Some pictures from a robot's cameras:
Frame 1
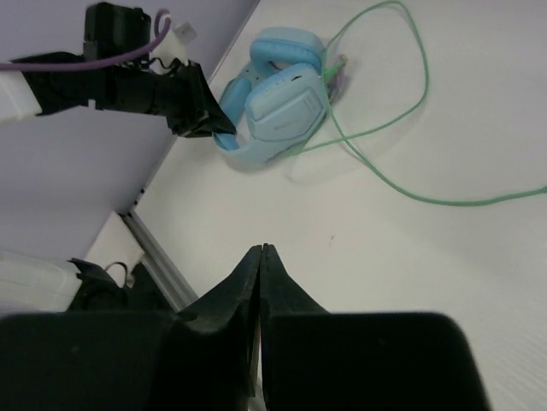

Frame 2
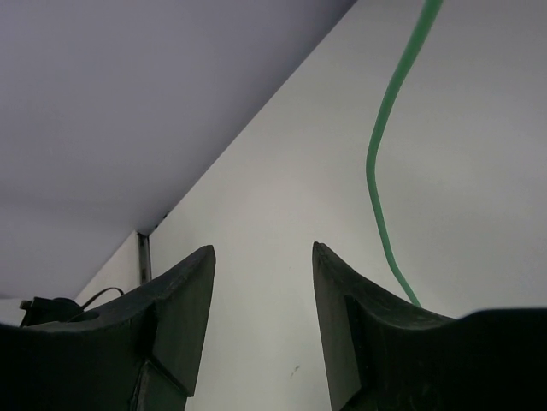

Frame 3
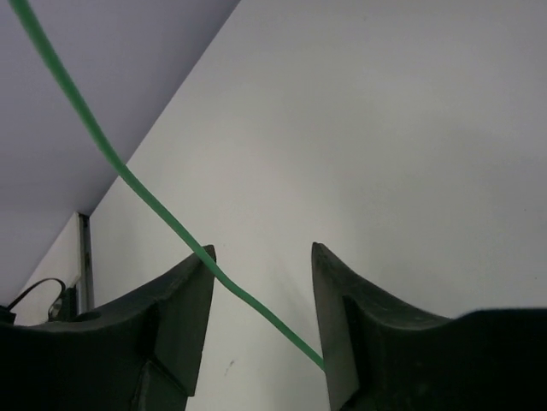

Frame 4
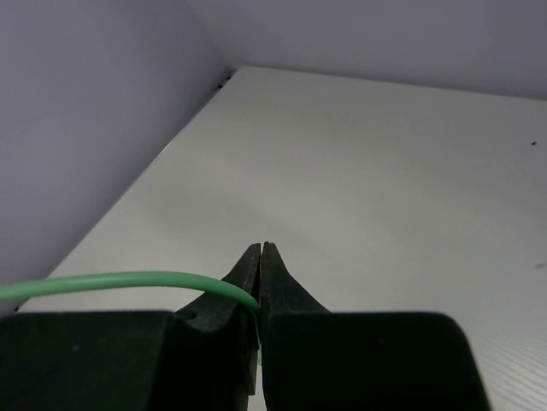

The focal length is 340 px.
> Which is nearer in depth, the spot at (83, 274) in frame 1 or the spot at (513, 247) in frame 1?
The spot at (513, 247) in frame 1 is closer to the camera.
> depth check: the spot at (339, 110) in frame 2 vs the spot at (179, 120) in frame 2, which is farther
It would be the spot at (179, 120) in frame 2.
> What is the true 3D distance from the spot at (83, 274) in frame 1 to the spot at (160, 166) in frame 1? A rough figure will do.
~0.31 m
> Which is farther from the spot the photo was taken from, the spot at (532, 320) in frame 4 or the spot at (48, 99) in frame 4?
The spot at (48, 99) in frame 4, it's more distant.
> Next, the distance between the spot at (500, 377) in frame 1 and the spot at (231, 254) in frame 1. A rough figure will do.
0.34 m or so.
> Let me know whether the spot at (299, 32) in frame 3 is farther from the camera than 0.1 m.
yes
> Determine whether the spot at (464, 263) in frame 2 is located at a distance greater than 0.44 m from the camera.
no
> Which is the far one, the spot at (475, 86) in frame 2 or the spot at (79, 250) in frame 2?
That's the spot at (79, 250) in frame 2.
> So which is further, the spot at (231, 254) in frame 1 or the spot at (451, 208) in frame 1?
The spot at (231, 254) in frame 1 is further.
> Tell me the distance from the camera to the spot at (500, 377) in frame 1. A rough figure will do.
It's roughly 0.27 m from the lens.
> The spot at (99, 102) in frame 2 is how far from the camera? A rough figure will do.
Somewhere near 0.59 m.
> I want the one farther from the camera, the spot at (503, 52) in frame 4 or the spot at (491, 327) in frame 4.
I'd go with the spot at (503, 52) in frame 4.
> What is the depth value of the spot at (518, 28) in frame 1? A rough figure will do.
Somewhere near 0.35 m.
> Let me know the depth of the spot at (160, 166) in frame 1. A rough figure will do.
0.70 m or so.
